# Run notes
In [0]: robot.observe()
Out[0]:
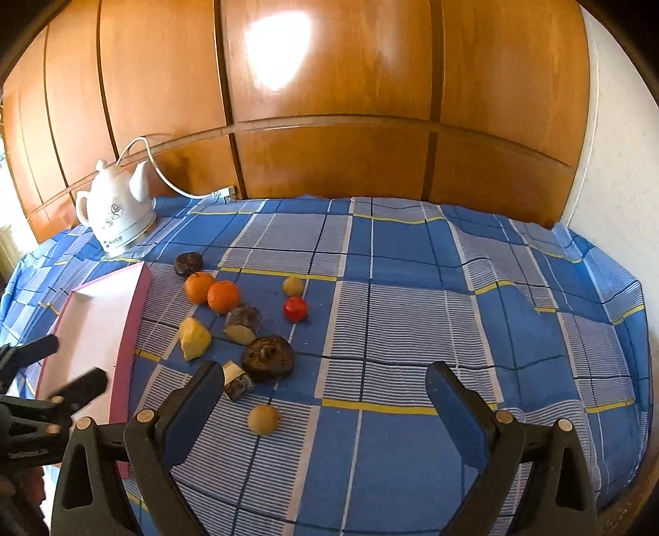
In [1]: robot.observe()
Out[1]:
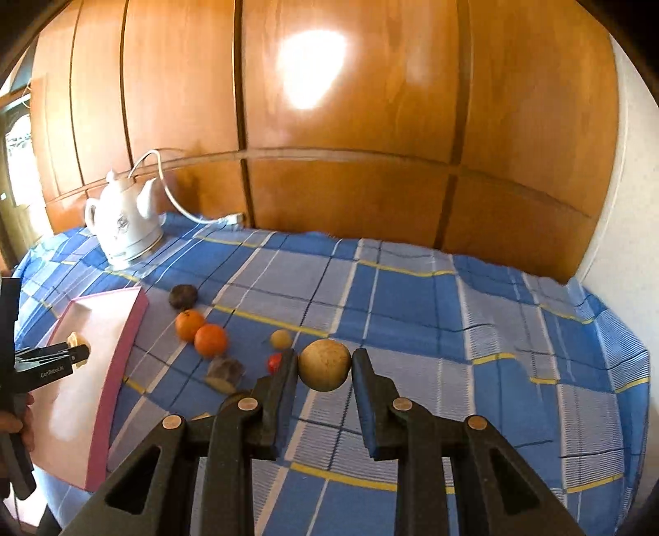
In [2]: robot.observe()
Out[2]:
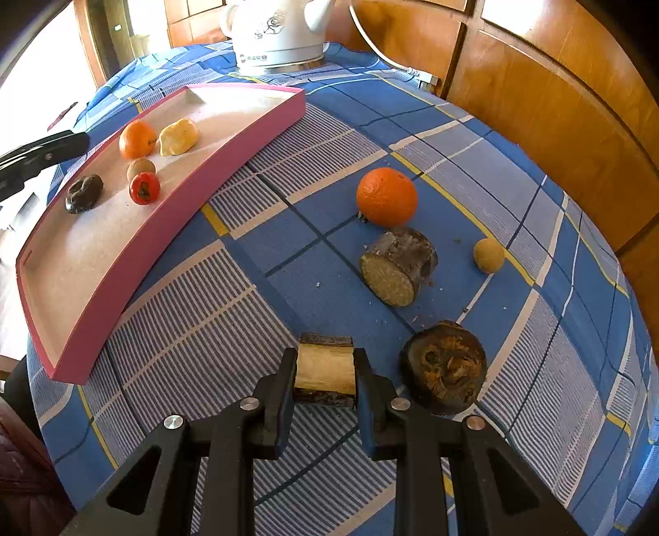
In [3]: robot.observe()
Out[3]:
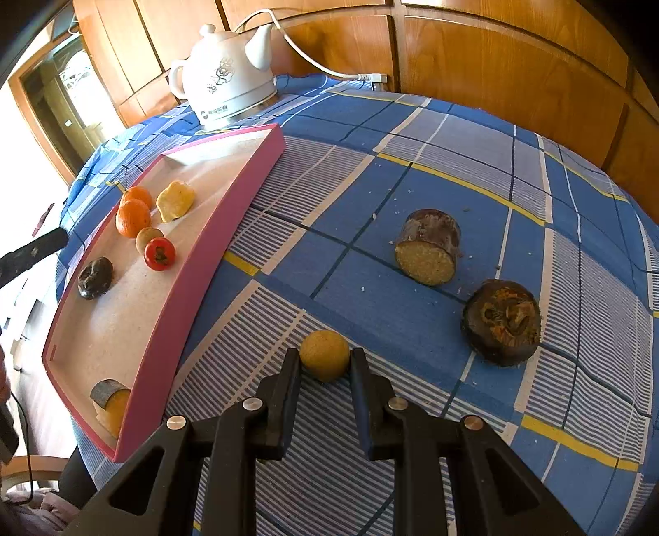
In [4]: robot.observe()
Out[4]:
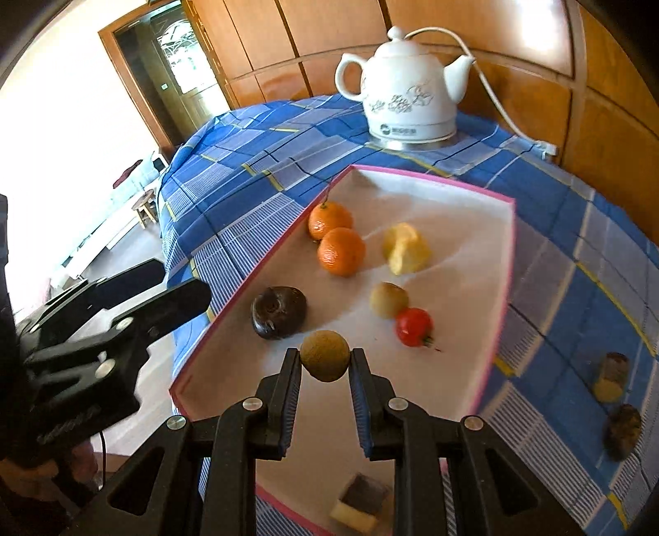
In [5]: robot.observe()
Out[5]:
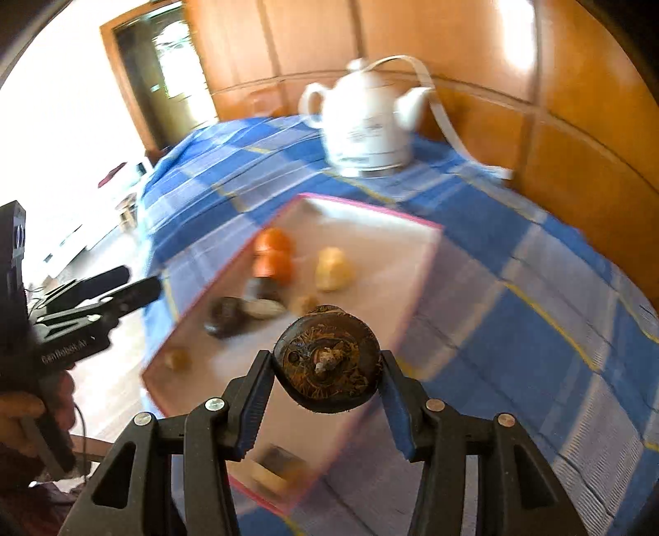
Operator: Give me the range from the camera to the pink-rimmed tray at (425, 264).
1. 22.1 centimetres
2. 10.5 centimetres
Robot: 1. 22.1 centimetres
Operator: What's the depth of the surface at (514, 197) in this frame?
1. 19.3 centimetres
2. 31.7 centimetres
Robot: 2. 31.7 centimetres
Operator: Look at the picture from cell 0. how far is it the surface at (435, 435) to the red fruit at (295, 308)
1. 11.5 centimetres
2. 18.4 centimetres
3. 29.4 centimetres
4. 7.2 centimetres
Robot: 2. 18.4 centimetres
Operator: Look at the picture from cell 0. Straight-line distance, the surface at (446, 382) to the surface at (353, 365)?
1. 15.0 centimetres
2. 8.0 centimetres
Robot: 1. 15.0 centimetres
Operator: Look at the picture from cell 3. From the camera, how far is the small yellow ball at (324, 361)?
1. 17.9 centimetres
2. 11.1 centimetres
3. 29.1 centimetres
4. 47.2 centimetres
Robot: 2. 11.1 centimetres
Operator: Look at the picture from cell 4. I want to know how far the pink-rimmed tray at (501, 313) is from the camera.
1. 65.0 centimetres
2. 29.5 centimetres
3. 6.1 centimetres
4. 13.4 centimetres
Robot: 4. 13.4 centimetres
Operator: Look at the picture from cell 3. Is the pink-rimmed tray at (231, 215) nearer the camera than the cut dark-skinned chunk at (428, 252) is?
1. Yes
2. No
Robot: 2. No
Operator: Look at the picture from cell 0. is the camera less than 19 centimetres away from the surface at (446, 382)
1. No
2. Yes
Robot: 2. Yes
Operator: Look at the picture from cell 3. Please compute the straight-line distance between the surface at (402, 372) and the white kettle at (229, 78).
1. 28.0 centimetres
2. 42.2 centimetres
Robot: 2. 42.2 centimetres
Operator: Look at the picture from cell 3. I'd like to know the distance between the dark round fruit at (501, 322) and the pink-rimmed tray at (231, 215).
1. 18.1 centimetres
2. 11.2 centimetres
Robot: 1. 18.1 centimetres
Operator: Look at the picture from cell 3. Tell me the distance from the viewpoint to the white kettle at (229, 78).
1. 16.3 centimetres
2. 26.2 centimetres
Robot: 2. 26.2 centimetres
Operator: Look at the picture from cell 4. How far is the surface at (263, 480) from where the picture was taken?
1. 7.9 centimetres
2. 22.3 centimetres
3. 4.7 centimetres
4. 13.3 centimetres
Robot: 4. 13.3 centimetres
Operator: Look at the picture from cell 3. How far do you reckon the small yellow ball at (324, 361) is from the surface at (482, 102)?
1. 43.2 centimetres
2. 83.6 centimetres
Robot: 1. 43.2 centimetres
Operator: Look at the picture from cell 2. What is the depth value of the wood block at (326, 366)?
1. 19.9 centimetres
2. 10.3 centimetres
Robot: 2. 10.3 centimetres
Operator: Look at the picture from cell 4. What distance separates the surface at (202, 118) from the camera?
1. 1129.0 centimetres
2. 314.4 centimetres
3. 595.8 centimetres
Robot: 2. 314.4 centimetres
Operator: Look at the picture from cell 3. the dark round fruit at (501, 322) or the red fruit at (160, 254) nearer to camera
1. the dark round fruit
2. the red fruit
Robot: 1. the dark round fruit
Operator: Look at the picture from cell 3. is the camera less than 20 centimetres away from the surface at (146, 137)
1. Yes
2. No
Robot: 2. No
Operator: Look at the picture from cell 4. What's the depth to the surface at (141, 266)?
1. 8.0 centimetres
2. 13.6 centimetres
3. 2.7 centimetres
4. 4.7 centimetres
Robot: 2. 13.6 centimetres
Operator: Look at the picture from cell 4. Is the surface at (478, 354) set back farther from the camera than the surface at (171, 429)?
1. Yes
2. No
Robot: 1. Yes
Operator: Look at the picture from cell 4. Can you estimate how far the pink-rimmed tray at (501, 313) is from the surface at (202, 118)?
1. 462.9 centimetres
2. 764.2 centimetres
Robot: 1. 462.9 centimetres
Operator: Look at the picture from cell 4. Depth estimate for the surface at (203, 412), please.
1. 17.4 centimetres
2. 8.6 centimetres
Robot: 1. 17.4 centimetres
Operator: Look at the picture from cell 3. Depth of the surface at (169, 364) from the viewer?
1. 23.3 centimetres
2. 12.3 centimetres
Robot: 2. 12.3 centimetres
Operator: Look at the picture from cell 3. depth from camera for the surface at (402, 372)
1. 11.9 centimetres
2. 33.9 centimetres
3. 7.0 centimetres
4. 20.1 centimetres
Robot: 1. 11.9 centimetres
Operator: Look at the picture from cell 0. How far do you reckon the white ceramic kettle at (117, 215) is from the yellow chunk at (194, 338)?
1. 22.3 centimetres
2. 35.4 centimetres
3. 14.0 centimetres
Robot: 2. 35.4 centimetres
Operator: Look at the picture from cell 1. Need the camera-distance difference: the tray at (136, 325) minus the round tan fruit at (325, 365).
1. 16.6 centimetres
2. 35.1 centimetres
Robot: 1. 16.6 centimetres
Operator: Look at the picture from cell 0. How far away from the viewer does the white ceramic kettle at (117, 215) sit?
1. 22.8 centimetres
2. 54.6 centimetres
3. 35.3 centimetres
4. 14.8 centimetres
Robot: 3. 35.3 centimetres
